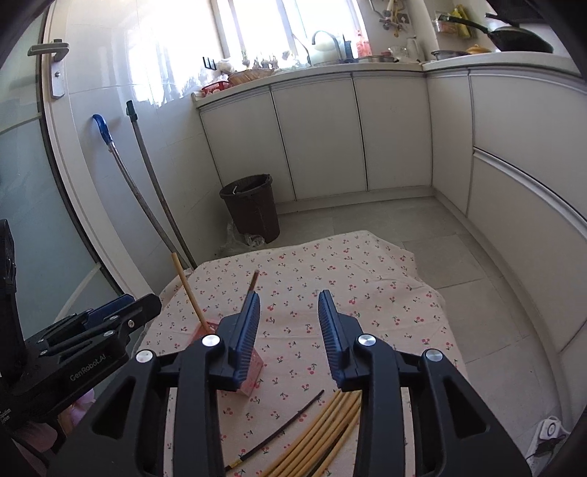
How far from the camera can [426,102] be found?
0.84 meters

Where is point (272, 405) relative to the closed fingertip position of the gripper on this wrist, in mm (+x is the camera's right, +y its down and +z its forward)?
(-26, 198, 135)

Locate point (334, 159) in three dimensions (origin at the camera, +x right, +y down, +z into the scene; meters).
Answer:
(0.230, -0.428, 1.099)

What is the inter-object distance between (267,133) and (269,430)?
1.16 m

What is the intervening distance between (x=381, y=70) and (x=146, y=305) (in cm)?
123.0

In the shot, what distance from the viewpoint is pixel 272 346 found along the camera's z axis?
0.35 metres

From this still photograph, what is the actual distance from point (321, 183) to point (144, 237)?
2.962 ft

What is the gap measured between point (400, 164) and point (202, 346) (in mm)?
1261

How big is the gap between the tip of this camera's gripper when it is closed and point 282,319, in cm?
28.5

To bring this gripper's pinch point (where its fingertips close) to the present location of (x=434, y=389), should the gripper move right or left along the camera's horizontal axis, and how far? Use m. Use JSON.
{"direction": "right", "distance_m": 0.047}

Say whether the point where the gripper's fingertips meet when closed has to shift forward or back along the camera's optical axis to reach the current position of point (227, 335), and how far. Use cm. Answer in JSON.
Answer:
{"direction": "back", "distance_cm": 4.2}

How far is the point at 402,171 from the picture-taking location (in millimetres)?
1084

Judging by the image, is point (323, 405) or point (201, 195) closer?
point (323, 405)

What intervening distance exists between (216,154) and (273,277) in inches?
36.42

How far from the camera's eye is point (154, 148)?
69.3 cm

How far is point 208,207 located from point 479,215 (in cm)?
125.2

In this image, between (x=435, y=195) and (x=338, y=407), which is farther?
(x=435, y=195)

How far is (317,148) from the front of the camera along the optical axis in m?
1.07

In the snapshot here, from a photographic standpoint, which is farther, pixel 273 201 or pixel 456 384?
pixel 273 201

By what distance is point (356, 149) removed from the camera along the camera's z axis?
1052 millimetres

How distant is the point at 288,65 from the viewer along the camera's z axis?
1260mm

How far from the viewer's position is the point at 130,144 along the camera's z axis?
56.9 centimetres

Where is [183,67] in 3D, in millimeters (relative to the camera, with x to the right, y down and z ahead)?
(-552, -916, 820)

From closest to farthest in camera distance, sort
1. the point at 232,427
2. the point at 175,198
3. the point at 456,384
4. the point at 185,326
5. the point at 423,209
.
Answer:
1. the point at 456,384
2. the point at 232,427
3. the point at 185,326
4. the point at 175,198
5. the point at 423,209

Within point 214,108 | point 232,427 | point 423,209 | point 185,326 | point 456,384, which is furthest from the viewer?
point 423,209

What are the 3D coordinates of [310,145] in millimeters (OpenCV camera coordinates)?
(105, -493, 1066)

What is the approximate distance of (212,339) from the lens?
0.262 ft
